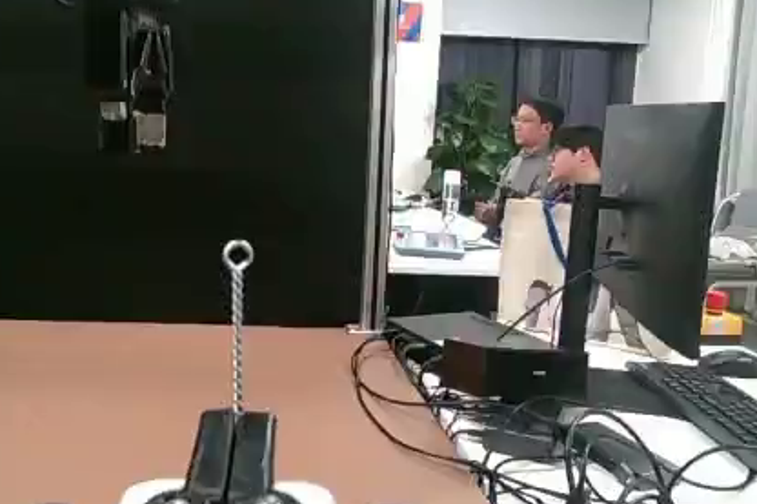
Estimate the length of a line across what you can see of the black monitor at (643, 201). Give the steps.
Real size: about 31.6 cm
Endpoints: (631, 316), (654, 104)
Apparent size = sqrt((654 - 631)^2 + (316 - 104)^2) = 213 px
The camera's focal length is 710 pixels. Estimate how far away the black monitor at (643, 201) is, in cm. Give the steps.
Depth = focal length * real size / apparent size = 710 * 31.6 / 213 = 105.3 cm
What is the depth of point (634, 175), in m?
1.097
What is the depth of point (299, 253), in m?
1.351
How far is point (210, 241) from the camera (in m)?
1.342
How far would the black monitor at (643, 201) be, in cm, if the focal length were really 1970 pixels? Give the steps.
Depth = focal length * real size / apparent size = 1970 * 31.6 / 213 = 292.3 cm
